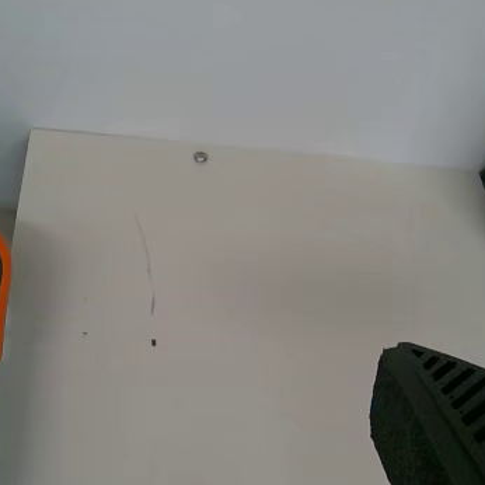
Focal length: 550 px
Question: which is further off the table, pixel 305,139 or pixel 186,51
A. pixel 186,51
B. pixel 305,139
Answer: A.

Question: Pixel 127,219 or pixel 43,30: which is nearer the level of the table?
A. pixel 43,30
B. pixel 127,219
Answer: B.

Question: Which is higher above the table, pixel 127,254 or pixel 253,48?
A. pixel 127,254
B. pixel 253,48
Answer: B.

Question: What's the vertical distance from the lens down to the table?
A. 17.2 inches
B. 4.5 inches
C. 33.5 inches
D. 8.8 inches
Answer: A.

